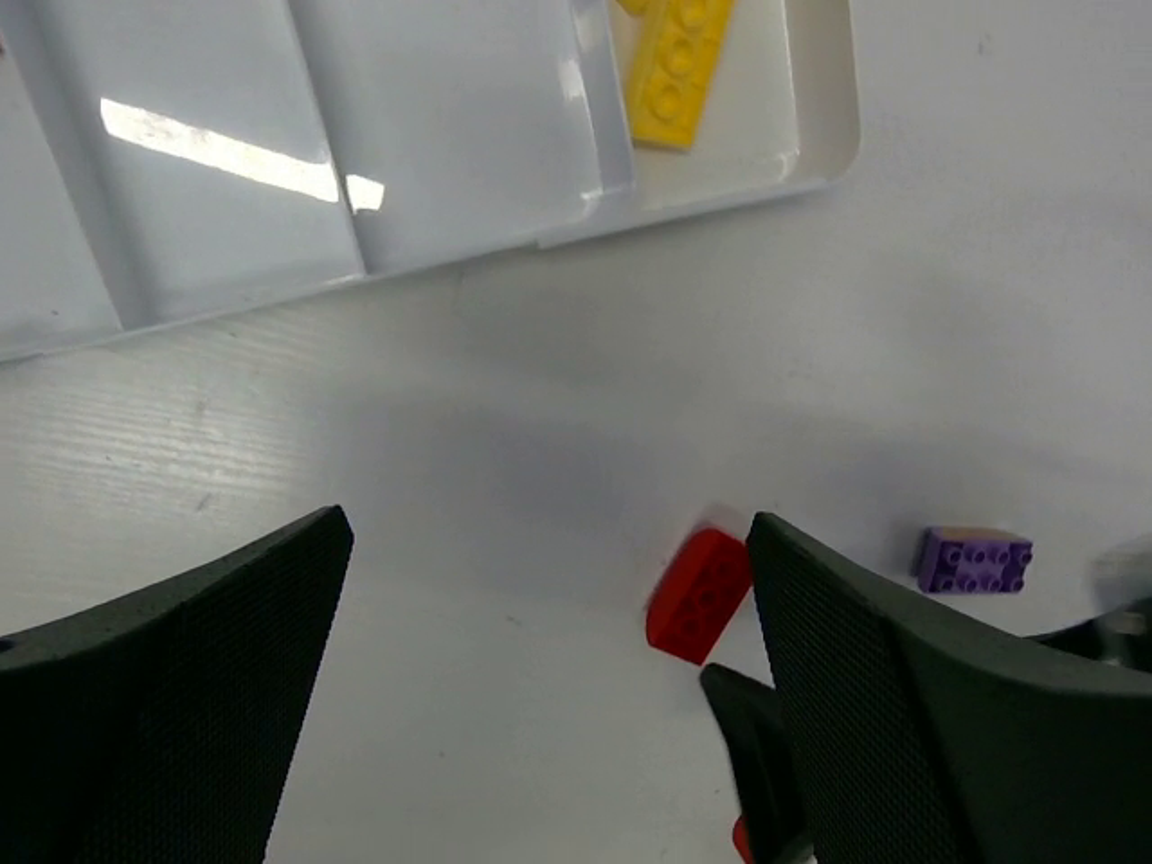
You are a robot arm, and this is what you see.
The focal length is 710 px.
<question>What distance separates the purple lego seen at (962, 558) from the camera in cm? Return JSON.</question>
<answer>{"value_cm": 37}</answer>
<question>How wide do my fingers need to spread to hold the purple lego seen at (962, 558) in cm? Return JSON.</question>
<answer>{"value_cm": 3}</answer>
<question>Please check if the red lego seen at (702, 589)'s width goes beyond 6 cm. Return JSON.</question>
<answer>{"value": false}</answer>
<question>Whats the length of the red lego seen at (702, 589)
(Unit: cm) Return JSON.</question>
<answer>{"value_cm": 6}</answer>
